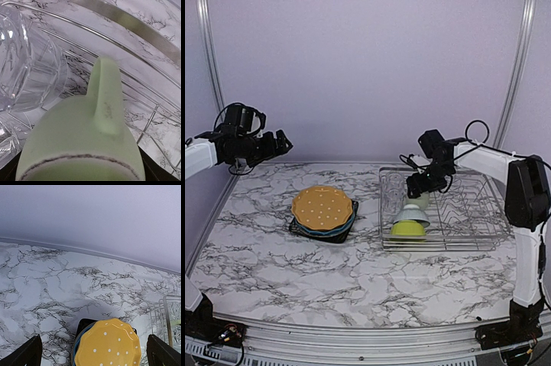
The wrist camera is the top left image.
Seen from the camera, point (123, 41) lies at a depth of 0.174 m.
The distance from the camera to point (158, 116) is 0.182 m.
Measured in 3D, the distance from point (149, 123) to point (123, 41) is 0.127 m.
Depth-wise, point (116, 22) exceeds point (13, 164) by 0.114 m.
The distance from the camera to point (45, 61) is 0.162 m.
Along the camera's viewing axis, point (149, 123) is 0.181 m out.
The distance from point (158, 116) to point (45, 61) is 0.184 m.
